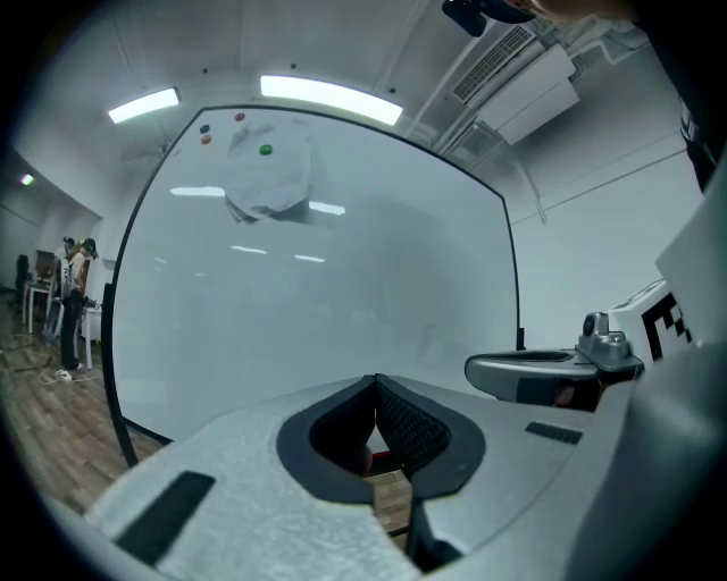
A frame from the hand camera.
Operator: Let me know the depth of point [277, 311].
Robot: 29.1 cm.
Operator: depth of point [384, 309]
Robot: 35.6 cm.
Operator: Tell me the distance between point [277, 311] and point [384, 309].
Robot: 21.0 cm.
Operator: how about point [255, 312], is it farther than 70 cm from the camera
Robot: Nope.
